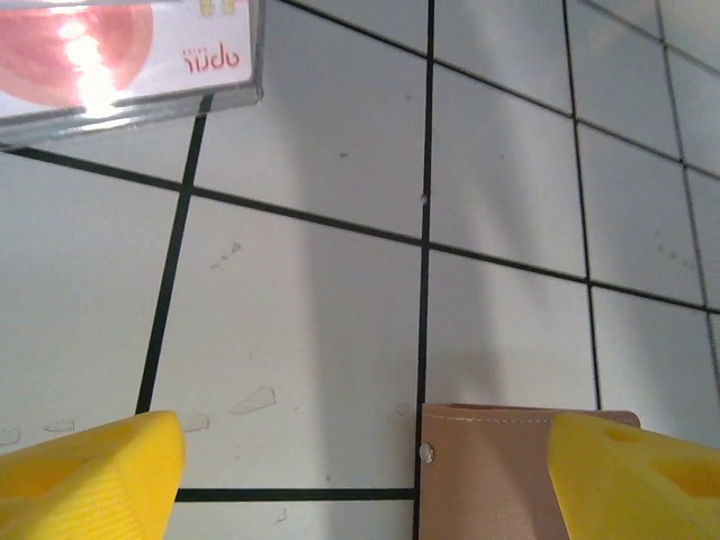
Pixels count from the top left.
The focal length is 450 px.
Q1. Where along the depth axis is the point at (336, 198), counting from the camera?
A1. 0.183 meters

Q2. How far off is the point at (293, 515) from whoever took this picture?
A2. 0.147 meters

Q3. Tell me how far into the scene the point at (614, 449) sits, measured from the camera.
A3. 0.073 meters

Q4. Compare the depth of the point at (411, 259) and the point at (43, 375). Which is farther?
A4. The point at (411, 259)

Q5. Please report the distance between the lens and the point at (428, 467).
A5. 0.162 meters

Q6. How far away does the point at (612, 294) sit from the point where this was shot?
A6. 0.236 meters

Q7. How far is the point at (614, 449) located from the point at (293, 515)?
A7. 0.110 meters

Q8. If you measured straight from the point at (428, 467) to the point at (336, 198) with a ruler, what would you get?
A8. 0.109 meters

